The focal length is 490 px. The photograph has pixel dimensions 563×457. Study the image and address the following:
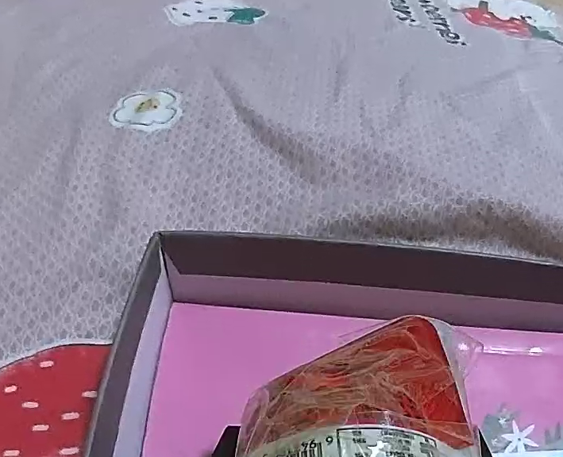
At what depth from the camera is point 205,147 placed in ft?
0.703

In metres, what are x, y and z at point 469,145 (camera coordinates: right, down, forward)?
(0.091, -0.043, 0.228)

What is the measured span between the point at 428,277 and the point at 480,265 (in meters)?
0.018

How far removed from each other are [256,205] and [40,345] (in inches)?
3.74

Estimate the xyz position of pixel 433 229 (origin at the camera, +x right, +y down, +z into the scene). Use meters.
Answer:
(0.058, 0.000, 0.184)

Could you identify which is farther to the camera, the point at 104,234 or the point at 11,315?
the point at 104,234

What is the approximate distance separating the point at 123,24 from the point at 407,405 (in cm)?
32.6

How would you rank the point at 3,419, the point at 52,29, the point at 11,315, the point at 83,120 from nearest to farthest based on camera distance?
the point at 3,419 < the point at 11,315 < the point at 83,120 < the point at 52,29

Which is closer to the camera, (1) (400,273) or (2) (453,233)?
(1) (400,273)

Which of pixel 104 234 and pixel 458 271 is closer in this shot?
pixel 458 271

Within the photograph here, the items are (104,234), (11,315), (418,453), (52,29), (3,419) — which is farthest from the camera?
(52,29)

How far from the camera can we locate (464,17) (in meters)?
0.402

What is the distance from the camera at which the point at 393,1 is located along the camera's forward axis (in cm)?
40.0

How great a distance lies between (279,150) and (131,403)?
128mm

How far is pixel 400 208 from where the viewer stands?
0.188 m

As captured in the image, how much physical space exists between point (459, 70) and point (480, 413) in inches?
9.36

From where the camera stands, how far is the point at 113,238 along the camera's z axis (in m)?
0.177

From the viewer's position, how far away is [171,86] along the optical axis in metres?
0.251

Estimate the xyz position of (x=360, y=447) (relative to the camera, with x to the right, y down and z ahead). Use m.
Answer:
(0.012, 0.036, 0.074)

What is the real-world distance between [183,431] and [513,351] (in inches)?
4.40

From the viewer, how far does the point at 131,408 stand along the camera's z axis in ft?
0.392

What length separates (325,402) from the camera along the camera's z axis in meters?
0.084

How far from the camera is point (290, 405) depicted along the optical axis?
0.285ft
